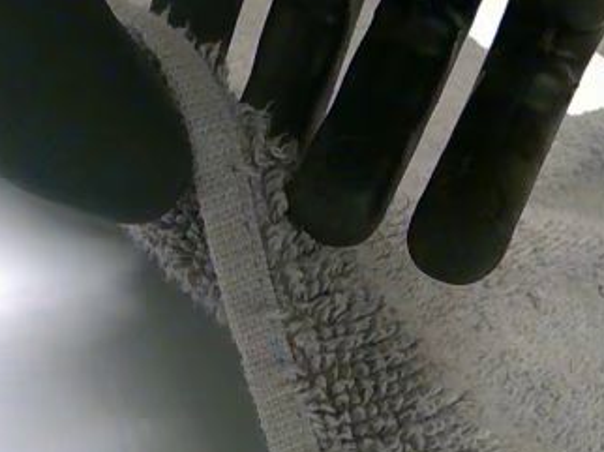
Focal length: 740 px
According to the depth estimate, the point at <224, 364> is 168 mm from the camera.
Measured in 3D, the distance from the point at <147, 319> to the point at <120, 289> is 10 mm.
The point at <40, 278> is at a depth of 164 mm.
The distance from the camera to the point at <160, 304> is 172 mm.
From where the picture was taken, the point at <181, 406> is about 156 mm away.
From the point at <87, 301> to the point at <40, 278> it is 12 mm.
